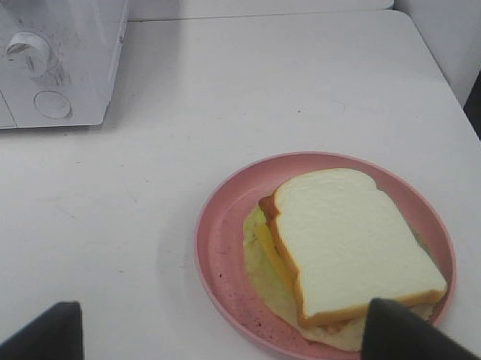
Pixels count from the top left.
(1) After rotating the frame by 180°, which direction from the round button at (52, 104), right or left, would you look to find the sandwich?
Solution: Left.
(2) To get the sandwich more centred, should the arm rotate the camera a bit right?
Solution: Yes.
